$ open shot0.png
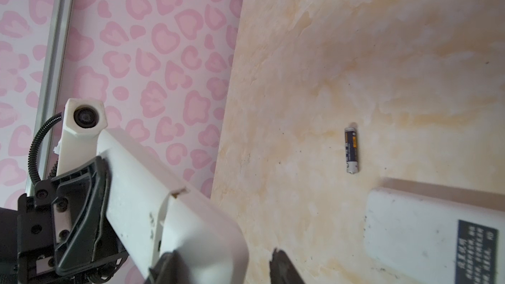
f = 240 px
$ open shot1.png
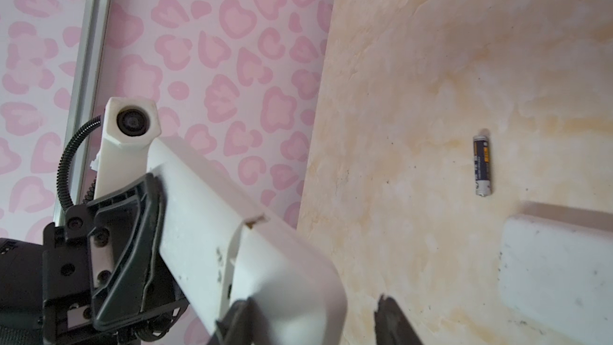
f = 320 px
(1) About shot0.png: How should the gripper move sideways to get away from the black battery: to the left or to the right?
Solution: Left.
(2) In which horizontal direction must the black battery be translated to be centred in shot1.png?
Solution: Left.
